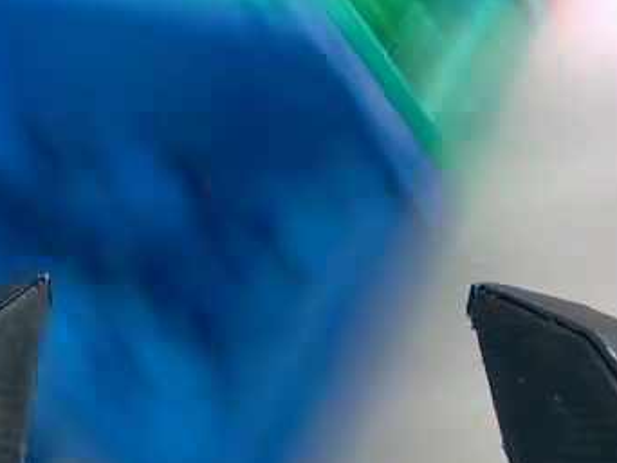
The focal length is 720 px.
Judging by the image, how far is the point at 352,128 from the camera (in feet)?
0.64

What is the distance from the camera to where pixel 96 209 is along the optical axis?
0.23 meters

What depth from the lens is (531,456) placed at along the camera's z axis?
0.285 feet

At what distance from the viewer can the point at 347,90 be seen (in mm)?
189

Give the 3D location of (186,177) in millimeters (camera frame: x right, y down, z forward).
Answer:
(-39, -17, 227)

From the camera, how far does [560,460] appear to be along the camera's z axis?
8.0cm

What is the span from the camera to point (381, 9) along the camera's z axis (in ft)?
0.98

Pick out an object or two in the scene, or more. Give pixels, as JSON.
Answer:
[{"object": "blue bin", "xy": [83, 150]}]

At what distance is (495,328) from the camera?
0.324 ft

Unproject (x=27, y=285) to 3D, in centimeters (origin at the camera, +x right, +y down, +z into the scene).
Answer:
(-3.6, 0.7, 8.8)

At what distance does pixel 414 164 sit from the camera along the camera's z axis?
0.658 ft
